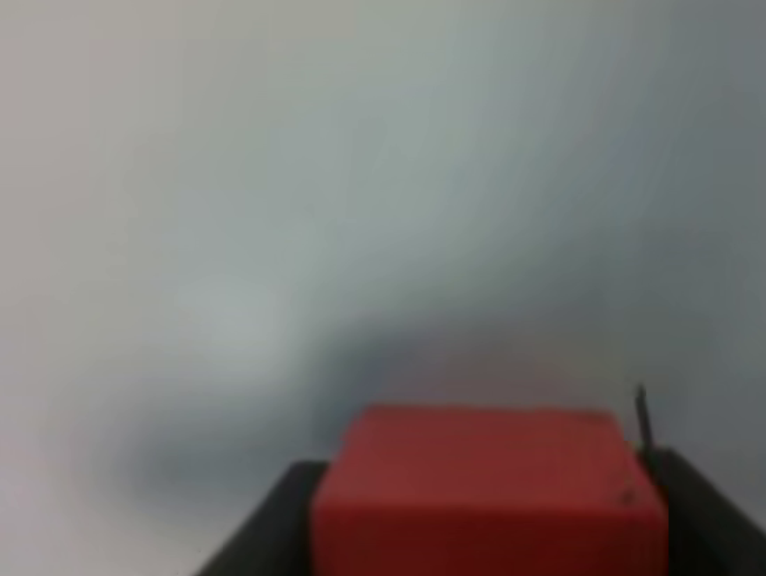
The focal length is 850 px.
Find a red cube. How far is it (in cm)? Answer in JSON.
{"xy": [456, 513], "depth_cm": 9.2}
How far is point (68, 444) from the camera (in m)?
0.135
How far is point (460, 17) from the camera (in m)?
0.126
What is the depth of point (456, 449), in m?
0.111
